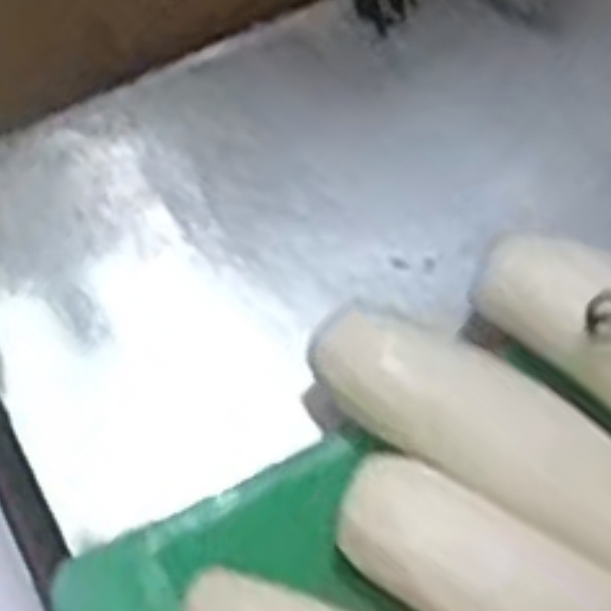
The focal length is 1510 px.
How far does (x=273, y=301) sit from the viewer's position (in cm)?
82.7

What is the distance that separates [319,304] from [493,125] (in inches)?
6.04

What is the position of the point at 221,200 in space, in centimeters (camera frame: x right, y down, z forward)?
(-4.7, -5.9, 84.3)

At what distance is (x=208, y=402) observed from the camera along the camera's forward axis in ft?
2.699

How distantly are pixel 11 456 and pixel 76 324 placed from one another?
0.335 ft

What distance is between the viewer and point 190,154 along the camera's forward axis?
0.856 meters

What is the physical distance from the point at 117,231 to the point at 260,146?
3.72 inches

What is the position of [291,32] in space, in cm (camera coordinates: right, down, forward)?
(-0.9, -16.5, 90.1)

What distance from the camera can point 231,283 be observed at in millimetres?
833

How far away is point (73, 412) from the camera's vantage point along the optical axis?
32.64 inches

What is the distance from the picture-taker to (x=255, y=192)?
844 millimetres

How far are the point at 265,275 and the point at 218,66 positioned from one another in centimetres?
14.4

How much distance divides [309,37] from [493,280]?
214 millimetres

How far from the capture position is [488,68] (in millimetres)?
888

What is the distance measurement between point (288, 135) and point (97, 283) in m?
0.138

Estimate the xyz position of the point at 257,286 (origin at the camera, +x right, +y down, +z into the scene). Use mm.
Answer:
(-26, -11, 831)

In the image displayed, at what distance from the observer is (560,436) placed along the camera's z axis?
724 mm

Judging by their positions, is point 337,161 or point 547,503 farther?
point 337,161

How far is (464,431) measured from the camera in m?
0.725

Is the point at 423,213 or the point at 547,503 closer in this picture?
the point at 547,503
